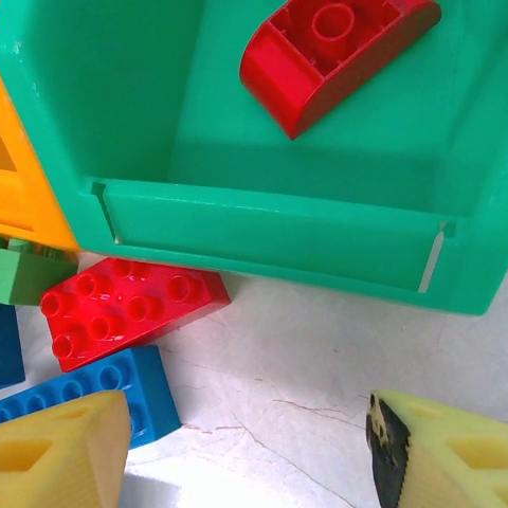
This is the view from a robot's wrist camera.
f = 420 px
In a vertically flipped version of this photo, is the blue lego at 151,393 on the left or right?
left
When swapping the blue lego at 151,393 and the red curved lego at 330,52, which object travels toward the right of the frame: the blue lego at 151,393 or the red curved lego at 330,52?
the blue lego
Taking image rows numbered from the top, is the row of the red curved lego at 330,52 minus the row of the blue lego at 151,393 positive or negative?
negative
